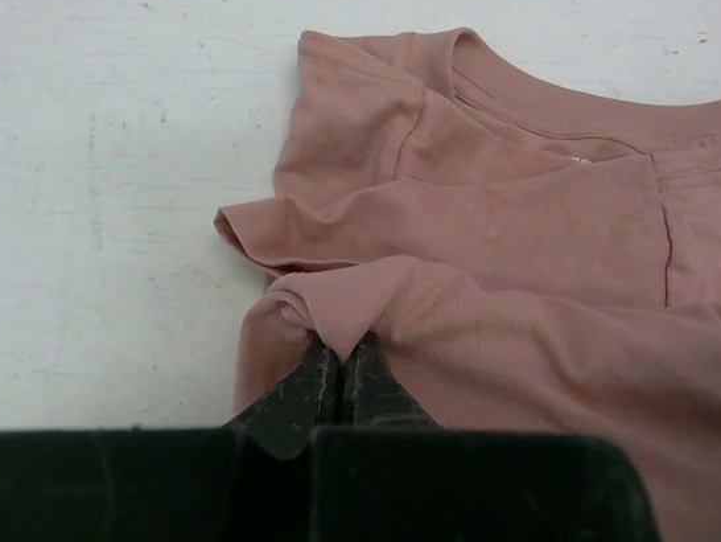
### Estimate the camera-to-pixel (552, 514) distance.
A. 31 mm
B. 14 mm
A

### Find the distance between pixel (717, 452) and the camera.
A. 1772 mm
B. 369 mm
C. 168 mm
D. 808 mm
C

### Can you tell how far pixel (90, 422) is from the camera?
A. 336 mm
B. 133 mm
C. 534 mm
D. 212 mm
D

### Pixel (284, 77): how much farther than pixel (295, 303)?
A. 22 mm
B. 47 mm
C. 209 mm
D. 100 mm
D

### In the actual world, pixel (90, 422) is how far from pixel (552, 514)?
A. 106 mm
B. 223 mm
B

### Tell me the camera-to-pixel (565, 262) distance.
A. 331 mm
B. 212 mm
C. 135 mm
B

